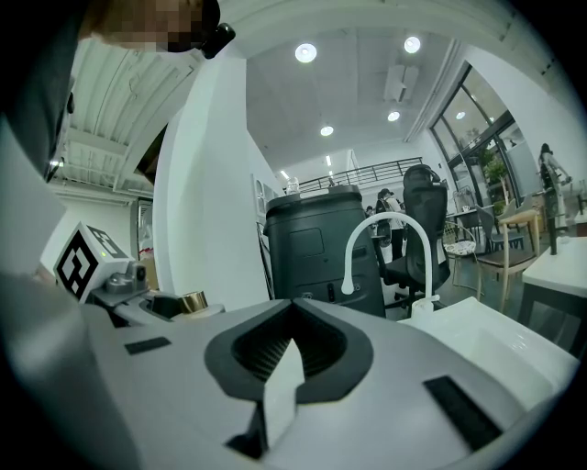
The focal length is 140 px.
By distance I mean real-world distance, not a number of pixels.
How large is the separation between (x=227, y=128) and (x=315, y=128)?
5.164 metres

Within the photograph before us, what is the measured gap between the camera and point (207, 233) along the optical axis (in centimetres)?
31.0

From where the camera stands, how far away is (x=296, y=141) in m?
4.713

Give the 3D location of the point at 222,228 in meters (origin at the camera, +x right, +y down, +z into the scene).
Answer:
(-0.201, -0.011, 0.361)

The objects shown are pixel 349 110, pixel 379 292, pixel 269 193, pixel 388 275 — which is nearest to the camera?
pixel 379 292

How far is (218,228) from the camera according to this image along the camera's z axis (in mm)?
348

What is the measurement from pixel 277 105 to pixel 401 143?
5.130 metres

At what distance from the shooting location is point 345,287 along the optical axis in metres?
0.308

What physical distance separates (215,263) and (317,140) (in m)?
5.757

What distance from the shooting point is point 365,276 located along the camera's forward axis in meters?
0.602

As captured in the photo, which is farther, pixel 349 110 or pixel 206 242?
pixel 349 110

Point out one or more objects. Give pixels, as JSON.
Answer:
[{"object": "gold cap", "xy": [193, 302]}]

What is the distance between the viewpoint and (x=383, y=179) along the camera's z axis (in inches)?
175.22

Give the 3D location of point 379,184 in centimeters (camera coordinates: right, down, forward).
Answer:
(313.6, -177.7, 449.9)

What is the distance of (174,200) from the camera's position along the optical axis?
0.340 meters

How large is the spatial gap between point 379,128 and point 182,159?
6.439 metres

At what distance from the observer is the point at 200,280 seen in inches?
11.76

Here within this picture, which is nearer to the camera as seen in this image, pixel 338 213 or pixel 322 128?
pixel 338 213
